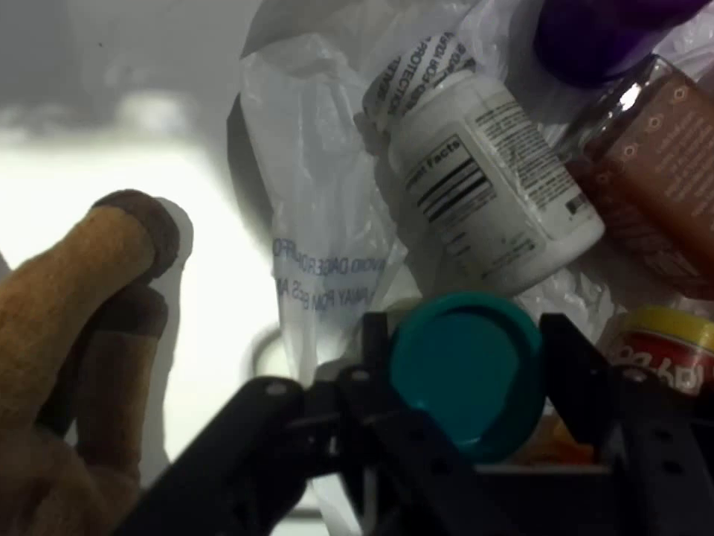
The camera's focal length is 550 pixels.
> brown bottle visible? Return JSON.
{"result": true}
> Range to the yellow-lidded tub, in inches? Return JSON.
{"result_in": 6.9}
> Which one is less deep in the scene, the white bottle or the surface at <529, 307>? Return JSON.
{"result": "white bottle"}
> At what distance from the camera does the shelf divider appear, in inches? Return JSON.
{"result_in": null}
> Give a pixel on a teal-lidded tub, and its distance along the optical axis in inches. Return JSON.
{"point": [460, 373], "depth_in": 6.2}
